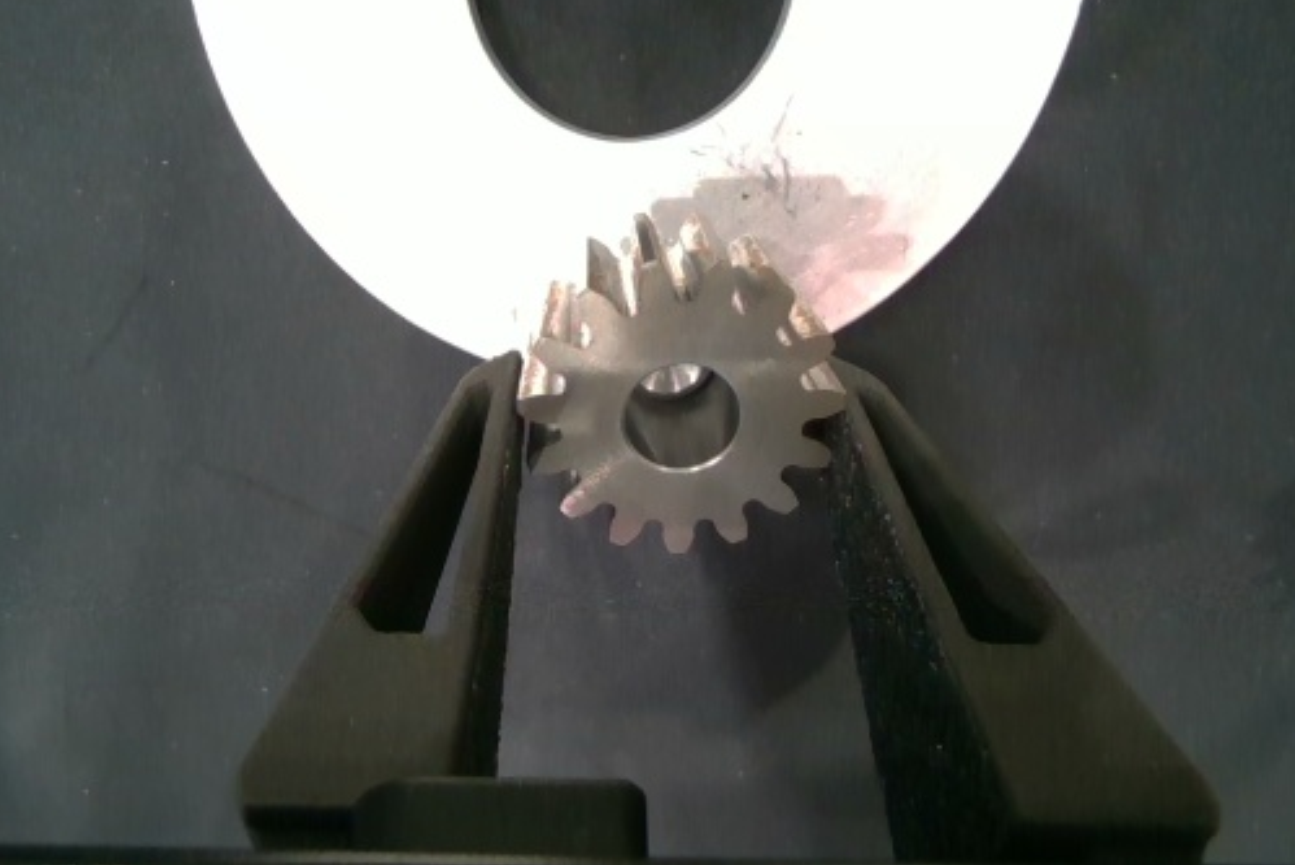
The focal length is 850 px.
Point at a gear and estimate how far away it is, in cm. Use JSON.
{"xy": [676, 414], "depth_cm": 12.1}
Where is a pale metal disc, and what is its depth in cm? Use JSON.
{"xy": [450, 193], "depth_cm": 14.4}
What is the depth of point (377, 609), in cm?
8.1
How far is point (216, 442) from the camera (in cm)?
17.3
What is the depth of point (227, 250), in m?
0.16
